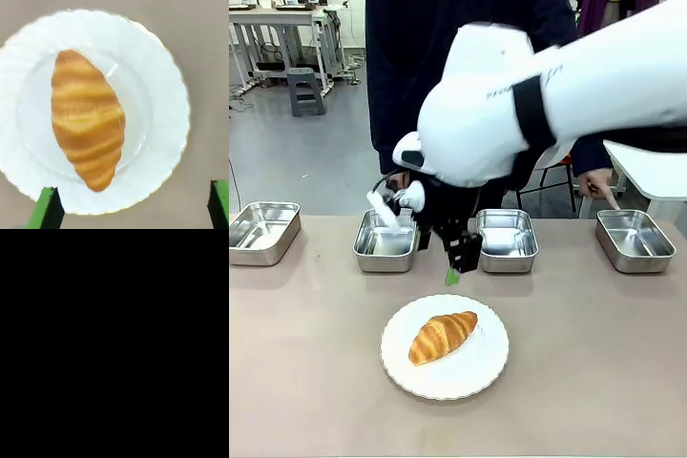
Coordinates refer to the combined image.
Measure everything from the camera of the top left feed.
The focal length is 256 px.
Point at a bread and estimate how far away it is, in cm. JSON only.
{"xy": [88, 119], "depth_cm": 22.4}
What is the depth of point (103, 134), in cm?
22.9
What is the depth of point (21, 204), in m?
0.30
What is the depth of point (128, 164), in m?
0.28
